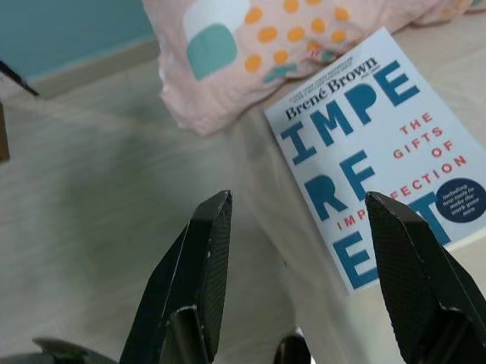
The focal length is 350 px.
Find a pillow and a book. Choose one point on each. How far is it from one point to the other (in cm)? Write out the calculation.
Pillow: at (243, 25), depth ≈ 30.5 cm
Book: at (366, 126), depth ≈ 31.1 cm
Difference across the image ≈ 14.1 cm
Depth difference = 31.1 − 30.5 = 0.6 cm
Total distance = √(difference across the image² + depth difference²) = √(14.1² + 0.6²) = 14.1 cm
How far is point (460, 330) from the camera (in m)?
0.067
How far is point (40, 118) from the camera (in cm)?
88.0
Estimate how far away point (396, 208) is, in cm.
9.7
